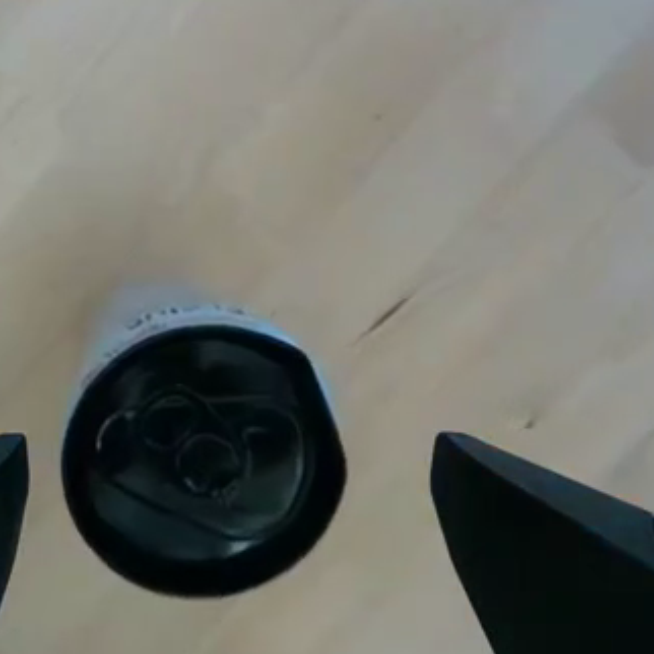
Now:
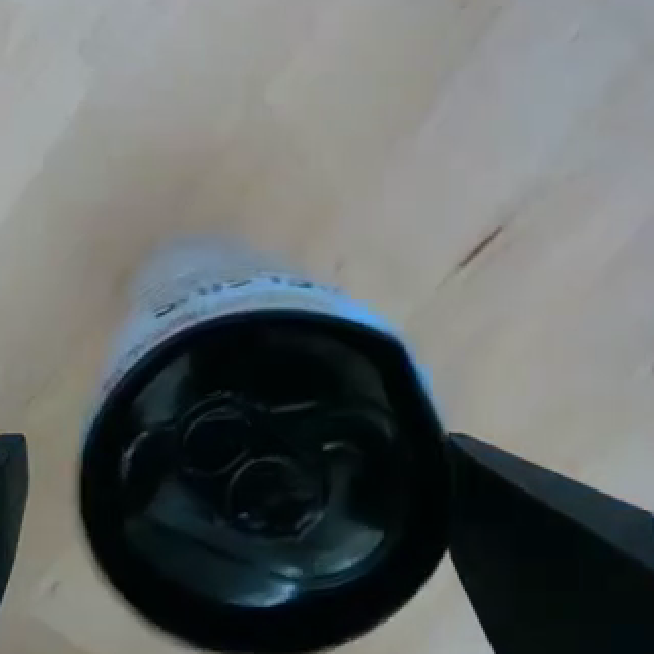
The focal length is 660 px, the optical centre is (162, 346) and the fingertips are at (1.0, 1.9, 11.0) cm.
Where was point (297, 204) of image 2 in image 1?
[236, 258]
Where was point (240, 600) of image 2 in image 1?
[182, 551]
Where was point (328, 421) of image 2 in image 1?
[251, 411]
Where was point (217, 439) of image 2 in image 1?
[169, 420]
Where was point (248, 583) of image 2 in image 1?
[188, 538]
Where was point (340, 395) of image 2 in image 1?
[261, 392]
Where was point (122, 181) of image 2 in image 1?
[85, 228]
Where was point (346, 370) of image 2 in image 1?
[266, 374]
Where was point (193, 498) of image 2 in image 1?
[148, 466]
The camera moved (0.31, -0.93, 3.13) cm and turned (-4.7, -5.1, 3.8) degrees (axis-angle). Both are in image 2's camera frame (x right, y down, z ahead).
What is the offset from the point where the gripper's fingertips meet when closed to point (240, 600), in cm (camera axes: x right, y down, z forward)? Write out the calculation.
Same point in image 1: (182, 551)
Lens distortion: small
Without the rotation = (182, 551) rotated by (4.7, 5.1, -3.8) degrees = (252, 491)
Shift in y = 491 - 600 = -109 px
Pixels from centre = 491 - 346 = 145 px
Depth = (focal length * move down - pixels from centre * move ahead) / shift = (660 * (-0.93) - 145 * 3.13) / (-109) = (-613.8 - 453.85) / (-109) = -1067.65 / (-109) = 9.8 cm
Right of the camera = (x - centre x) * depth / focal length = (240 - 162) * 9.8 / 660 = 1.2 cm
Down from the camera = (y - centre y) * depth / focal length = (600 - 346) * 9.8 / 660 = 3.8 cm
Offset = (right, down, depth) - fingertips = (1.2, 3.8, 9.8) - (1.0, 1.9, 11.0) = (0.2, 1.9, -1.2) cm
Would closing now pinch that exact spot? maybe
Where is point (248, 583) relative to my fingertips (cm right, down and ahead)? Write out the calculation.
Same point in image 1: (188, 538)
Lens distortion: small
Without the rotation = (188, 538) rotated by (4.7, 5.1, -3.8) degrees = (257, 478)
Shift in y = 478 - 583 = -105 px
Pixels from centre = 478 - 346 = 132 px
Depth = (focal length * move down - pixels from centre * move ahead) / shift = (660 * (-0.93) - 132 * 3.13) / (-105) = (-613.8 - 413.16) / (-105) = -1026.96 / (-105) = 9.8 cm
Right of the camera = (x - centre x) * depth / focal length = (248 - 162) * 9.8 / 660 = 1.3 cm
Down from the camera = (y - centre y) * depth / focal length = (583 - 346) * 9.8 / 660 = 3.5 cm
Offset = (right, down, depth) - fingertips = (1.3, 3.5, 9.8) - (1.0, 1.9, 11.0) = (0.3, 1.6, -1.2) cm
Would closing now pinch that exact spot? maybe
